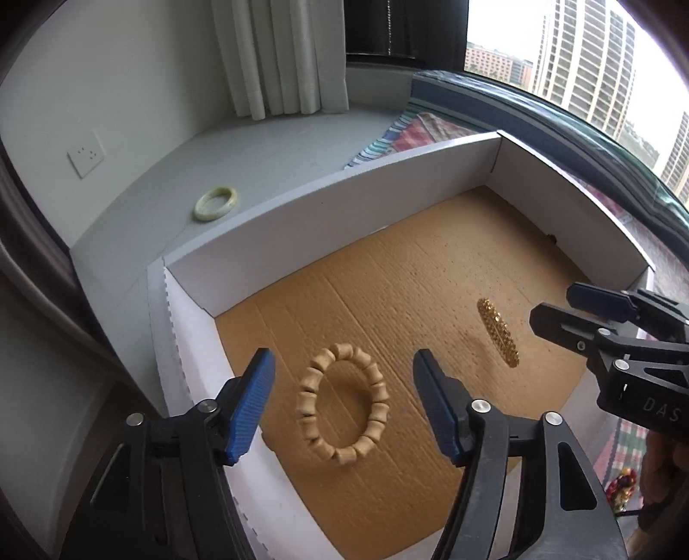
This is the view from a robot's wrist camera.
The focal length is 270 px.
Input: Pick the farther one: pixel (464,200) or pixel (231,430).
Output: pixel (464,200)
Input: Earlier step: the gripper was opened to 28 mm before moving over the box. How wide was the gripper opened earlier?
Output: The gripper was opened to 28 mm.
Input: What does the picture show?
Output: It shows gripper jaws over a shallow box holding a beaded bracelet and a gold-coloured piece, with a pale ring on a ledge and tall buildings outside the window.
Input: Is the grey ledge located at (275,146) nearer than 1 meter to the camera or not?
Output: yes
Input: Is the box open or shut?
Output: The box is open at the top.
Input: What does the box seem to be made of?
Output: The box seems to be made of cardboard.
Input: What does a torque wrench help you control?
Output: It helps you control how tightly a bolt or nut is turned.
